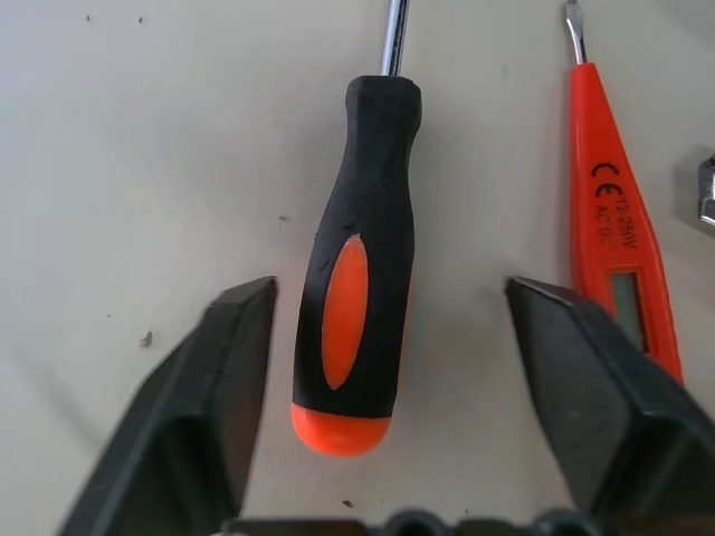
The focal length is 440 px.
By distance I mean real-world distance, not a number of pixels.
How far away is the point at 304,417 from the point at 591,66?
0.106 metres

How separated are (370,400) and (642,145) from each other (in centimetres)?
8.8

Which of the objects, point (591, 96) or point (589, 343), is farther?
point (591, 96)

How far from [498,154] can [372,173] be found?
0.036 m

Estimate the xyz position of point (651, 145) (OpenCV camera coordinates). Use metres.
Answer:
(0.071, -0.030, 0.105)

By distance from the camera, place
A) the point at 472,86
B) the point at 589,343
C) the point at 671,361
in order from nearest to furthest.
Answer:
1. the point at 589,343
2. the point at 671,361
3. the point at 472,86

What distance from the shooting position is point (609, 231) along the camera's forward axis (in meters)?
0.099

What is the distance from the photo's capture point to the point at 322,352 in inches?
3.51

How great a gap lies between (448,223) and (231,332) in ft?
0.189

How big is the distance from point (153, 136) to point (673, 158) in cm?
12.9

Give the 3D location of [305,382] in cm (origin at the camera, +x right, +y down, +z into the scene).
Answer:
(-1.1, 2.3, 9.1)

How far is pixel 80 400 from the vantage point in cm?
10.5

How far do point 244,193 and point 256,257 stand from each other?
0.054 feet

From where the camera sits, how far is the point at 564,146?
10.9 cm

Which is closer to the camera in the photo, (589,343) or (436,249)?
(589,343)

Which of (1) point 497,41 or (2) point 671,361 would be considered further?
(1) point 497,41

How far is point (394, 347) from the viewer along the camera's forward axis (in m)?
0.092

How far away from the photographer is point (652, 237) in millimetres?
98

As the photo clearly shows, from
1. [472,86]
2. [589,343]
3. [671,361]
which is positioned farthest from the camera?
[472,86]

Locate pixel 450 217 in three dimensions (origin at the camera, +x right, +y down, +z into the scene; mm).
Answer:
(22, -13, 107)

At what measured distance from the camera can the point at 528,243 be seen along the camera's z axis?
10.6 cm

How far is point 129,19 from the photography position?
12.1 cm

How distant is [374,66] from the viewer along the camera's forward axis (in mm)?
114
